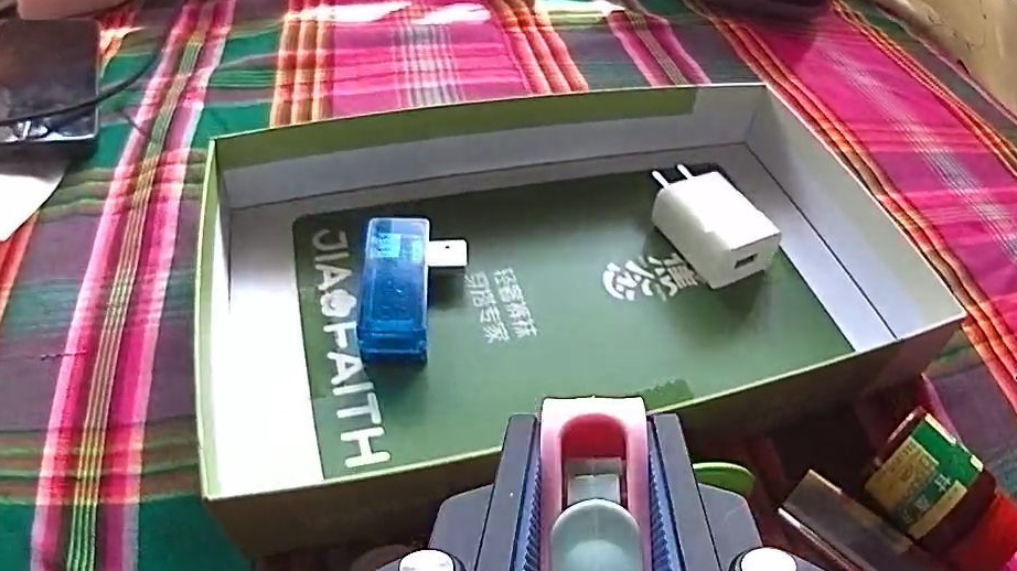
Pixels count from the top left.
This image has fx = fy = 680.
In terms of the image's left and right, which way does the red-capped bottle located at (940, 493) go to reach the phone located at (31, 84)?
1: right
2: left
2
To reach the white charger located at (714, 238), does the red-capped bottle located at (940, 493) need to go left or right, judging by the image?
1: left
2: right
1
The green box located at (479, 128) doesn't move. Which way, right or left, does the phone located at (31, 84) need to travel in the image to reach it?
1: left
2: right
2
Is the white charger located at (714, 238) less than 8 centimeters wide from edge to edge?
1: Yes
2: No
1
Seen from the camera, does the green box located at (479, 128) have to move closer or farther to get over to the red-capped bottle located at (940, 493)?
1: farther
2: closer
2
In the photo, compared with the blue USB stick located at (391, 289), is the phone located at (31, 84) down or up?
1: up
2: down
1
In terms of the image's left and right, which way does the blue USB stick located at (391, 289) go to reach the red-capped bottle located at (940, 493)?
1: right
2: left
1
